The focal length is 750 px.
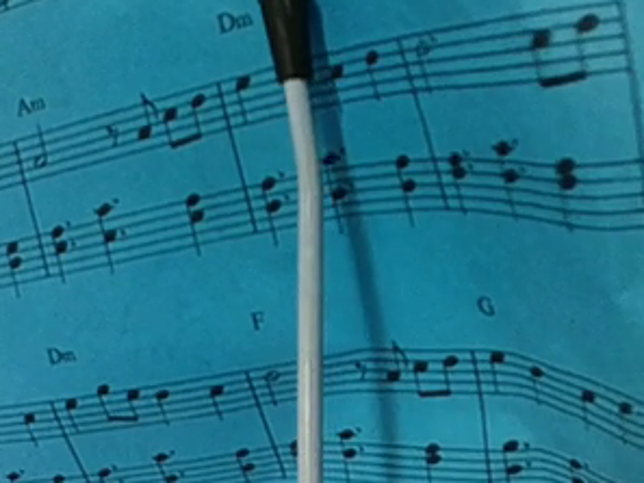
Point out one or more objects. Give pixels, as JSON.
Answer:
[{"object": "thin silver rod", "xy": [306, 338]}]

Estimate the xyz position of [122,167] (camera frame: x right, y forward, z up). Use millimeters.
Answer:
(-30, 110, 11)

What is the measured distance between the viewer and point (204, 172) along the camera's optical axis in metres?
0.11

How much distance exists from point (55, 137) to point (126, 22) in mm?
21

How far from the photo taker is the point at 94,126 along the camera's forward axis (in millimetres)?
109

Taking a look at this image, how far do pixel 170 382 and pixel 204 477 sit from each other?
1.8cm

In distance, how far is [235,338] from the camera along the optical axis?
11.4 centimetres

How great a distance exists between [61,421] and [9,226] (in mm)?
35

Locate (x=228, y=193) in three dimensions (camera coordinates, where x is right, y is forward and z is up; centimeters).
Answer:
(-1.4, 10.9, 0.7)

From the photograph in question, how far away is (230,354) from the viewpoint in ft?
0.38

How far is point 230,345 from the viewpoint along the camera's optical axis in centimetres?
11.5

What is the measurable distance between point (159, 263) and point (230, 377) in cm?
2.1

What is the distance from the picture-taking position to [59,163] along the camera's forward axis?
4.36 inches

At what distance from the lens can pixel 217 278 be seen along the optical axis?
0.368 feet

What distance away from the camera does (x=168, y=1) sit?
4.01 inches

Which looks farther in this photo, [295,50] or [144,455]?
[144,455]
